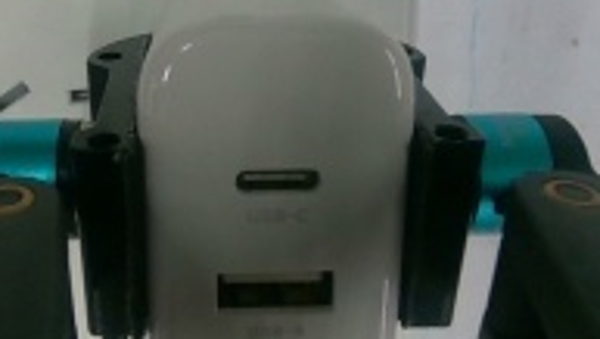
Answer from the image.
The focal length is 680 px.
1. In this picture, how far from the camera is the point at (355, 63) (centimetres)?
7.9 cm
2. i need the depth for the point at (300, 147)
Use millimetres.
80 mm
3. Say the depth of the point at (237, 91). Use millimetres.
78 mm
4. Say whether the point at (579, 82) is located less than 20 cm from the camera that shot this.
Yep
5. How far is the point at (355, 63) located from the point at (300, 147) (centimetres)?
1.2 cm
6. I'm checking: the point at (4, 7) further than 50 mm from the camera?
Yep
